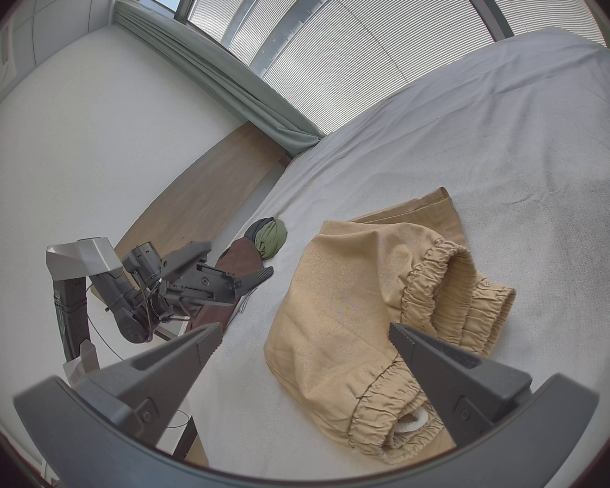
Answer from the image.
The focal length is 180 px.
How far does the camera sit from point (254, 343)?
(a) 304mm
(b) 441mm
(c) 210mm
(a)
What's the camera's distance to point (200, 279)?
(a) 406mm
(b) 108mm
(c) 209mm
(c)
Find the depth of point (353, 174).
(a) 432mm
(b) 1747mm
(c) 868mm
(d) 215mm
(a)
